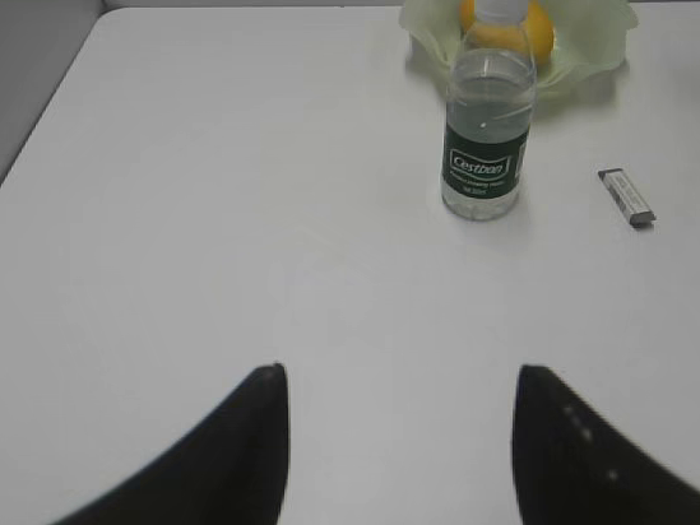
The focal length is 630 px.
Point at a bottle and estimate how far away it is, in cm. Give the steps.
Pixel: (491, 89)
Edge pixels: (447, 92), (535, 99)
Size in the image = sqrt((535 - 447)**2 + (99 - 92)**2) = 88 px
Physical size ~ 5.6 cm
Depth = focal length * physical size / size in the image = 630 * 5.6 / 88 = 40.1 cm
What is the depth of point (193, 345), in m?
0.403
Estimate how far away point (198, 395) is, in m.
0.380
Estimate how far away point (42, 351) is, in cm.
40.1
